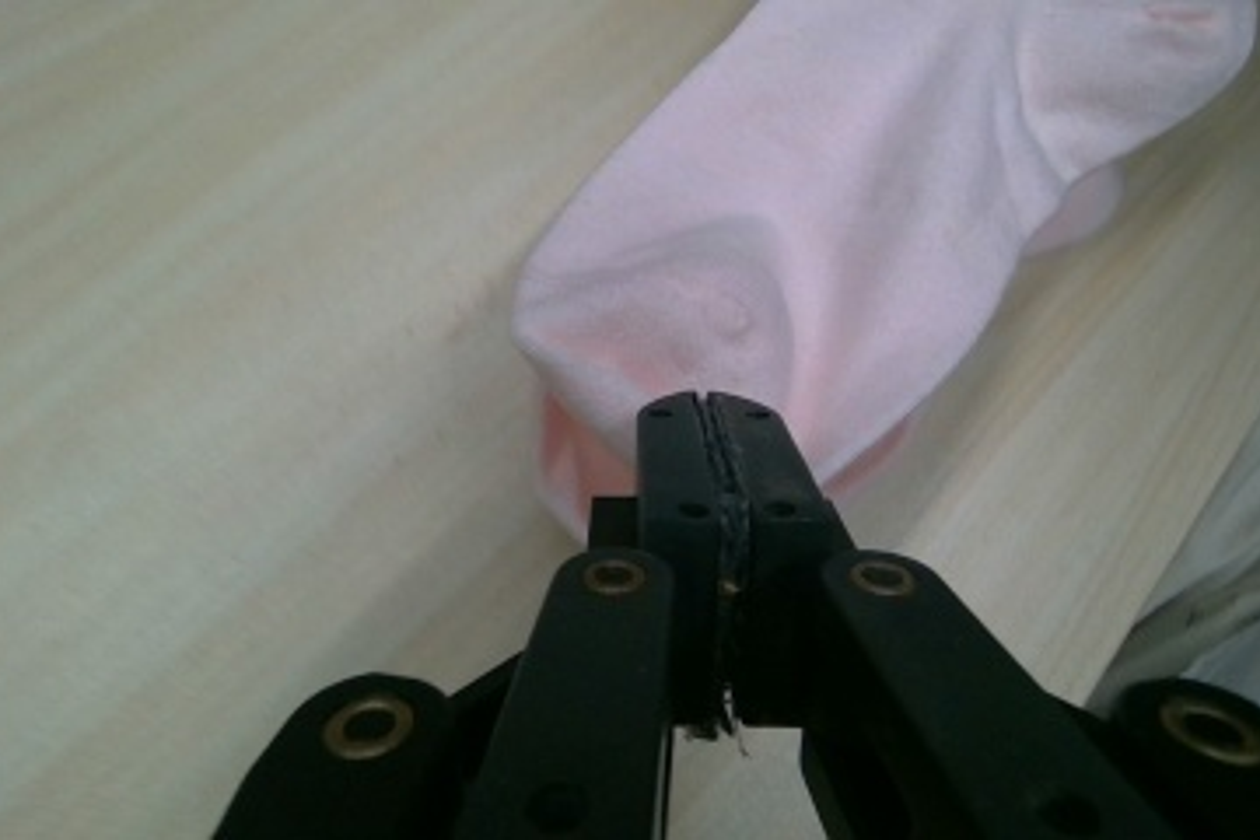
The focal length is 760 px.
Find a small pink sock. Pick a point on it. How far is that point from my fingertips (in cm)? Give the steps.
Where the fingertips would meet: pixel (702, 470), depth ≈ 11.4 cm
Small pink sock: pixel (775, 264), depth ≈ 14.1 cm
Ahead = object depth - fingertip depth = 14.1 - 11.4 = 2.7 cm
Right of the fingertips ≈ 1.6 cm
Down from the fingertips ≈ -3.7 cm
Total distance = √(ahead² + right² + down²) = √(2.7² + 1.6² + (-3.7)²) = 4.9 cm
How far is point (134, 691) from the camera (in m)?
0.134
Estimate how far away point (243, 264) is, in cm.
16.3
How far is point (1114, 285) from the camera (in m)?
0.189
